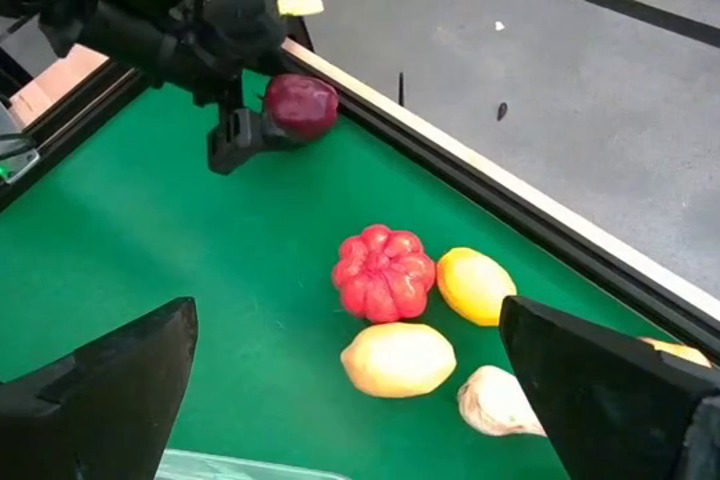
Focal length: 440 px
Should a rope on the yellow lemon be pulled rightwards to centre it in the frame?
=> No
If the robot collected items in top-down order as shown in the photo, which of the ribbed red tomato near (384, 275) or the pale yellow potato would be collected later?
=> The pale yellow potato
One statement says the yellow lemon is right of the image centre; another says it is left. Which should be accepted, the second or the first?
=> The first
